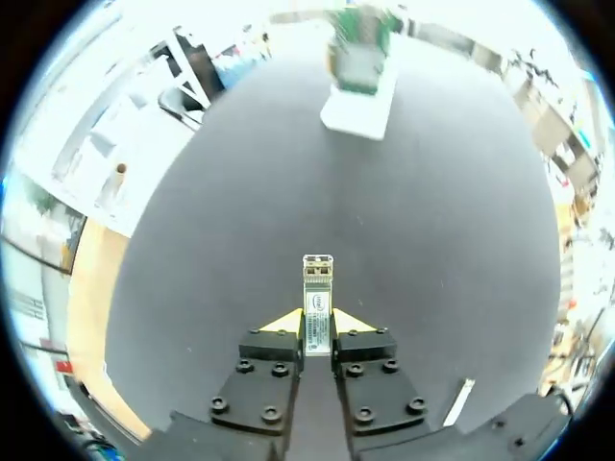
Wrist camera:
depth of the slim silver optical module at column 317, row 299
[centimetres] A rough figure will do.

Approximately 10 cm.

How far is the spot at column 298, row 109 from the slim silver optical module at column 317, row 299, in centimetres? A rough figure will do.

Just about 27 cm.

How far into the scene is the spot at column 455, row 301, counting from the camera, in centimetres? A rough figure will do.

Around 16 cm.

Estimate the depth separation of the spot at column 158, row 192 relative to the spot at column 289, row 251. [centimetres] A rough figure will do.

It's 5 cm deeper.

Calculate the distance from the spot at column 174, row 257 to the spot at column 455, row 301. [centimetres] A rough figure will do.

Around 31 cm, point to point.

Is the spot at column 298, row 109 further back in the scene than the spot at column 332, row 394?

Yes.

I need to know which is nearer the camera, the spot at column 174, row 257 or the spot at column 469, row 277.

the spot at column 469, row 277

